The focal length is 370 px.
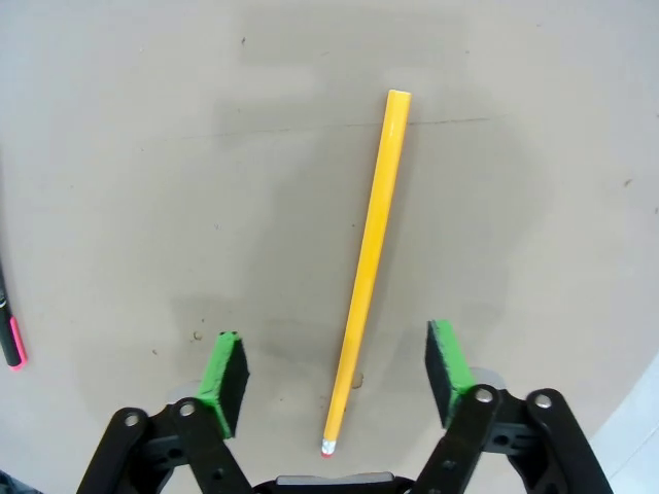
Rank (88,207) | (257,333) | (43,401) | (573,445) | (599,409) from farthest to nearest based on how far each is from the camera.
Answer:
(599,409) → (43,401) → (257,333) → (88,207) → (573,445)

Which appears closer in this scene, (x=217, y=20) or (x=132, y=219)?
(x=217, y=20)

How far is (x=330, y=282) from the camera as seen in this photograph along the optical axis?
147mm

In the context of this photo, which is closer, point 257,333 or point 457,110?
point 457,110

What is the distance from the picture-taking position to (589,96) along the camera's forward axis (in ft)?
0.38

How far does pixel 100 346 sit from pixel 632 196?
0.27m

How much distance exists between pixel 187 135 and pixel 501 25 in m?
0.12

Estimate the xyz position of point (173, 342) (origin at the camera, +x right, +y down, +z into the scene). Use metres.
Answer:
(-0.072, 0.040, 0.157)

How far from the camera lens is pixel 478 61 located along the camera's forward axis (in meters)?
0.11

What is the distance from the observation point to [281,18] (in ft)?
0.34

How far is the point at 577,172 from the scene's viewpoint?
131 millimetres

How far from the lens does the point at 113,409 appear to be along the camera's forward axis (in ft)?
0.58

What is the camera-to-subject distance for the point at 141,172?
12.3 cm

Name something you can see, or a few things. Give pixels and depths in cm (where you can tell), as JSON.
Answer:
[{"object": "black pen", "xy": [8, 329]}, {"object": "orange pen", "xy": [371, 257], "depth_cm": 13.7}]

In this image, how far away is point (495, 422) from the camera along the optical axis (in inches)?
3.48

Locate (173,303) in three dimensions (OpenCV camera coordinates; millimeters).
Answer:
(-67, 20, 148)

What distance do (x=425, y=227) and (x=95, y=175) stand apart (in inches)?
5.11

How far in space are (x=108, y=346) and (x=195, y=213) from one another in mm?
88
